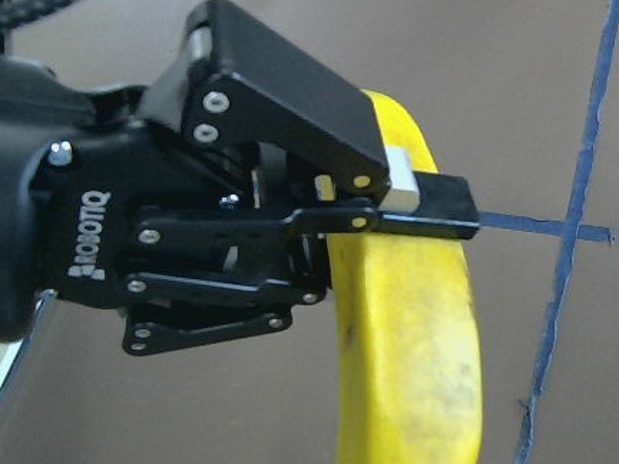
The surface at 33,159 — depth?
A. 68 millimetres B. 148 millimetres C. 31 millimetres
B.
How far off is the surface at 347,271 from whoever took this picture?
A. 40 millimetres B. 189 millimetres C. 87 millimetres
B.
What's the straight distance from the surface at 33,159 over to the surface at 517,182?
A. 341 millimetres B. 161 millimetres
A.
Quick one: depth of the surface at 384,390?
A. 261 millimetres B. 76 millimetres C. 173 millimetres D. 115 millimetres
C.
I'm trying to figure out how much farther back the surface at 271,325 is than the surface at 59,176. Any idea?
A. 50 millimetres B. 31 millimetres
A.
